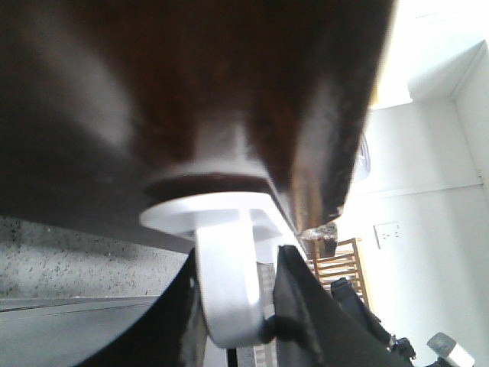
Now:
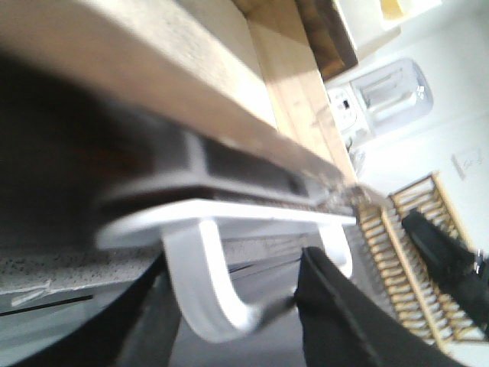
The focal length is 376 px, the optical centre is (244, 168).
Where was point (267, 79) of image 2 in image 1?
hidden
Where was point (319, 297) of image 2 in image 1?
on the gripper
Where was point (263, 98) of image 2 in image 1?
hidden
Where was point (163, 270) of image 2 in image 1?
on the gripper
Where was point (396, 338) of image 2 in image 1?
on the gripper
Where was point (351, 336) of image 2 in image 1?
on the gripper
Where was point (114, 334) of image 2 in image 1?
on the gripper
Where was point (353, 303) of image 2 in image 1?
on the gripper
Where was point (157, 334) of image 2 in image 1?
on the gripper
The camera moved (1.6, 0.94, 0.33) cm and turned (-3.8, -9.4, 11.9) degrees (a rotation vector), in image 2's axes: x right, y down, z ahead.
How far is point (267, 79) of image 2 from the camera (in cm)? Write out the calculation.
In image 1: hidden, so can't triangulate
Estimated depth ≈ 37.0 cm
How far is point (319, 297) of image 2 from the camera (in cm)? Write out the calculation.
In image 1: it moves with the camera, so can't triangulate
Estimated depth ≈ 9.2 cm
